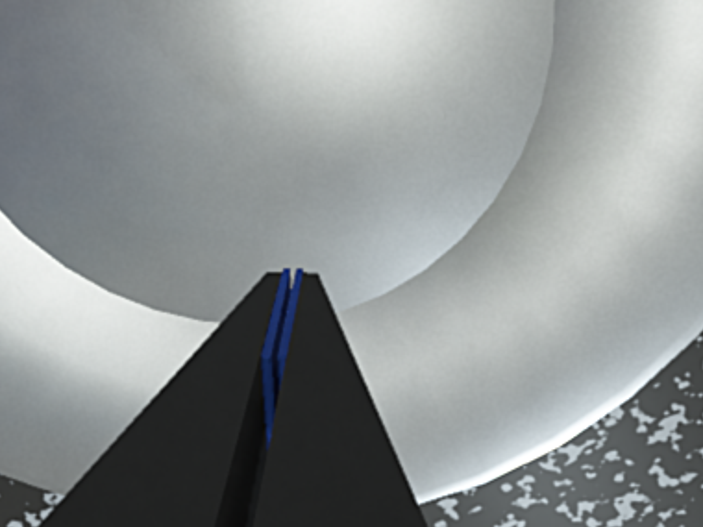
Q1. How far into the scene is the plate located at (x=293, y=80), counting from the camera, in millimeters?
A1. approx. 114 mm

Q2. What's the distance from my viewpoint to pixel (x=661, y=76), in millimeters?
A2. approx. 107 mm

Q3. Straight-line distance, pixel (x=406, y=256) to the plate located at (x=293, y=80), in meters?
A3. approx. 0.045 m

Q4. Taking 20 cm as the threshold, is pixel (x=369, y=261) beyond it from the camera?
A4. no

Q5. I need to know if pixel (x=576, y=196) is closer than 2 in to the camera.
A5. no

